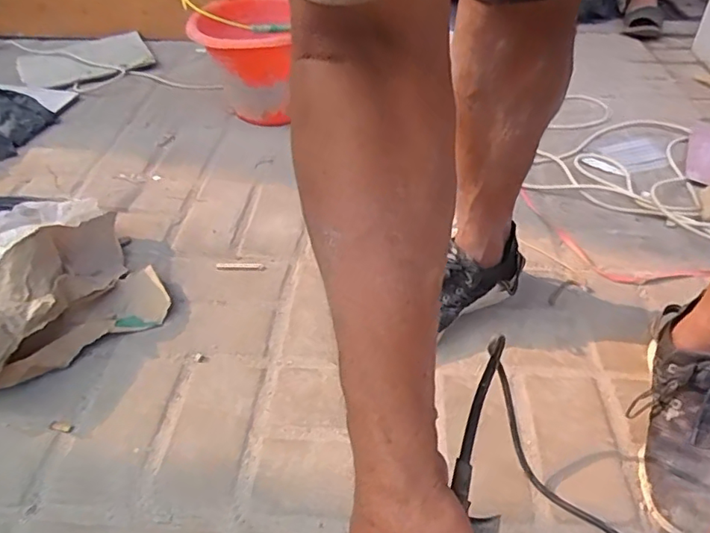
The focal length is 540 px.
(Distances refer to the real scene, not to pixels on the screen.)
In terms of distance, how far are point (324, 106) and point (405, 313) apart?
0.122 m

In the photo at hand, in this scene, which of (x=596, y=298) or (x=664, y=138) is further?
(x=664, y=138)

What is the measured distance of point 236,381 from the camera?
692mm

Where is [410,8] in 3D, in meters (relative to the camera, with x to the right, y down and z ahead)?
(0.029, -0.133, 0.289)

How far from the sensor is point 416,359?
11.66 inches

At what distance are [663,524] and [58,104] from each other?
1.380 m

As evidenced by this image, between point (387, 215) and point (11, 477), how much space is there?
54.3 cm

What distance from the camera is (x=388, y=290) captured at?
29.4cm

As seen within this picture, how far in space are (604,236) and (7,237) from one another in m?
0.904

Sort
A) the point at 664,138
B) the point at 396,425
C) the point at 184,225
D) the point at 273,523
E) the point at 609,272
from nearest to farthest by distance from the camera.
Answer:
the point at 396,425, the point at 273,523, the point at 609,272, the point at 184,225, the point at 664,138

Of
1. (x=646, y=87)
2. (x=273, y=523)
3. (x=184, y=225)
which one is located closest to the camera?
(x=273, y=523)

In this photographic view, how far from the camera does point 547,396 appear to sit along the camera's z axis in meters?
0.663

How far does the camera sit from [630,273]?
32.75 inches

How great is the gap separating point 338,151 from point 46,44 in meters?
1.598

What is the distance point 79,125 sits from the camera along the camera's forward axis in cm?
122.6

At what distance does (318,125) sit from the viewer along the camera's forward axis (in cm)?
30.8

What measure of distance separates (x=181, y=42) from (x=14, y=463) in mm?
1258

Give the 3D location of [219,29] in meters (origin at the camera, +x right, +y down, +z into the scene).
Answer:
(-0.266, -0.469, 1.127)

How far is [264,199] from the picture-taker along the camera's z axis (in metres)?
0.999

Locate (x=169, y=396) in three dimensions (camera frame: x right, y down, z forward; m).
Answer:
(-0.227, 0.161, 0.674)

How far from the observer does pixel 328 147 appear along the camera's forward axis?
1.010 ft

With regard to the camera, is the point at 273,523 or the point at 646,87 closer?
the point at 273,523

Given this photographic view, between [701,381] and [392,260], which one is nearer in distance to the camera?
[392,260]
